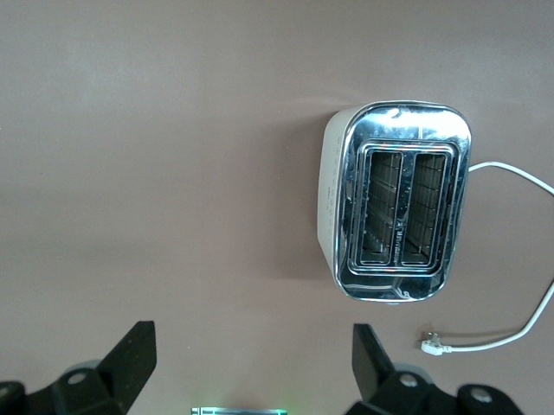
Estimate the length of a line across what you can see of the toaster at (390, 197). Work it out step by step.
Physical size ≈ 24.3 cm
Edges: (381, 301), (400, 101)
Size in the image = √((400 - 381)² + (301 - 101)²) = 201 px
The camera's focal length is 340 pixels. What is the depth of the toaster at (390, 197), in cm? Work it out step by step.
Distance = focal length × physical size / size in the image = 340 × 24.3 / 201 = 41.1 cm
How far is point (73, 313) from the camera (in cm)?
61.7
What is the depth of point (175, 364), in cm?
65.0
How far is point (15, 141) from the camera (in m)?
0.540
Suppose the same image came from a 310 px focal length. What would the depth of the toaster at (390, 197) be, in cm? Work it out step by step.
Distance = focal length × physical size / size in the image = 310 × 24.3 / 201 = 37.5 cm
